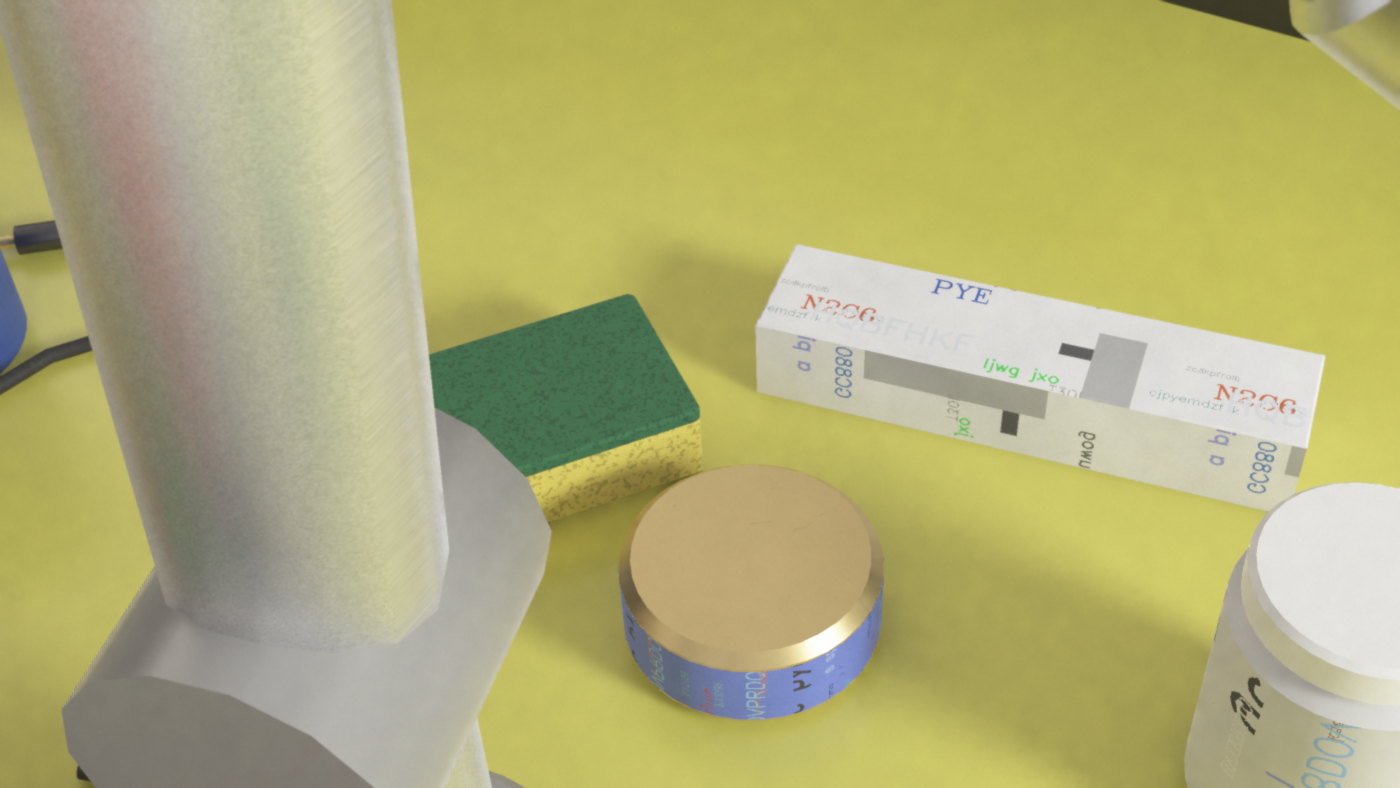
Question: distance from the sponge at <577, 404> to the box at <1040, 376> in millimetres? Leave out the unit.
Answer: 160

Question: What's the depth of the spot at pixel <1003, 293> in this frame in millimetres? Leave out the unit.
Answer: 685

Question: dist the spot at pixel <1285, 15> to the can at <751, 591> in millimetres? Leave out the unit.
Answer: 418

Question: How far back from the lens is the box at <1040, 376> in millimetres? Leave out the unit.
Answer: 655

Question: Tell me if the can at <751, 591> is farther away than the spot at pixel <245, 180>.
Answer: Yes.

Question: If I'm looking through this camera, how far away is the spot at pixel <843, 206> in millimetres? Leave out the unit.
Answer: 777

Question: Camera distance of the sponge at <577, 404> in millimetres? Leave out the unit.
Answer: 657

